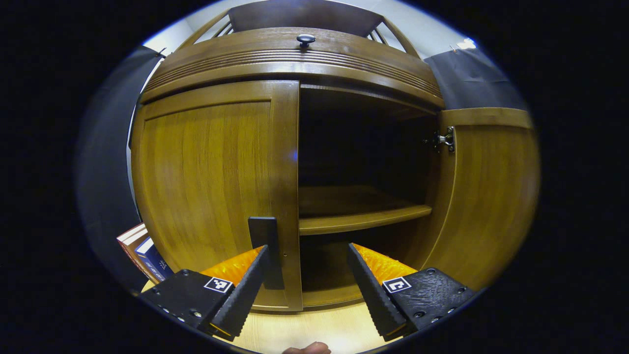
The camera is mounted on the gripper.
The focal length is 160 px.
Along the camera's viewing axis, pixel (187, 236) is 7 inches out.
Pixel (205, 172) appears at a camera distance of 6 inches.
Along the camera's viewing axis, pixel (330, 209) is 10 inches out.
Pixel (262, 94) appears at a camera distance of 6 inches.
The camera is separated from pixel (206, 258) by 7 inches.
